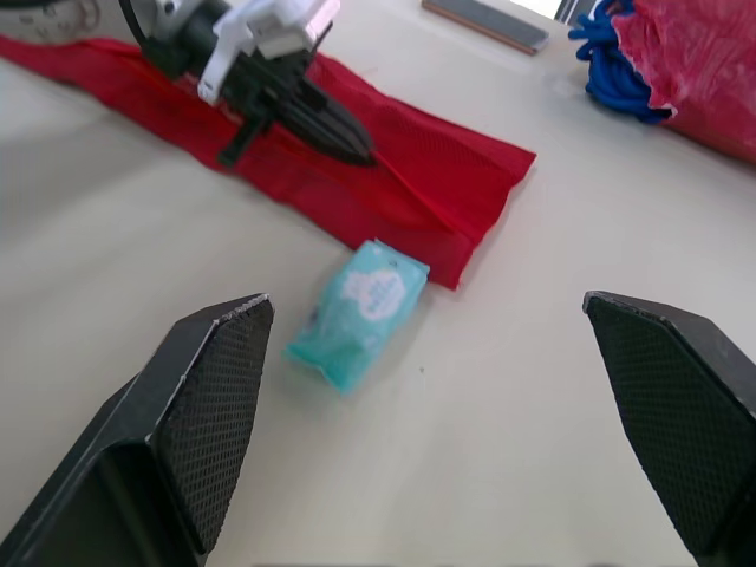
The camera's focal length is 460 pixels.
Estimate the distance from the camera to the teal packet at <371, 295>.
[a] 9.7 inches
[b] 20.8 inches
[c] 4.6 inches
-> a
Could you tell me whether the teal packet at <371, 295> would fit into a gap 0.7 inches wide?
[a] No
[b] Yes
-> a
